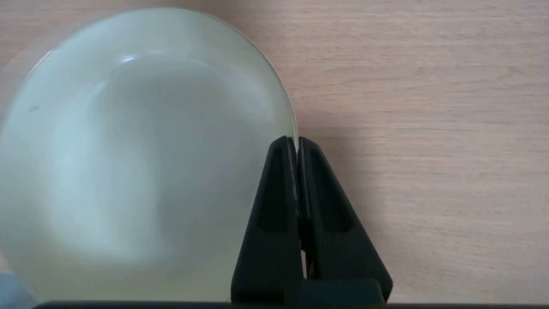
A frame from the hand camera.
**Question:** How far is the point at (441, 20) away from the point at (410, 266)? I need it in cm.
**Answer:** 13

**Question:** What depth does the camera see the point at (405, 77) at? I need it in cm.
**Answer:** 15

**Question:** In this picture, how far from the camera is the point at (515, 160)? I need it in cm.
**Answer:** 13

**Question:** What depth does the camera see the point at (457, 234) at? I need it in cm.
**Answer:** 13

**Question:** Would the point at (441, 20) be more than 25 centimetres from the camera in this shot? Answer yes or no.
**Answer:** no

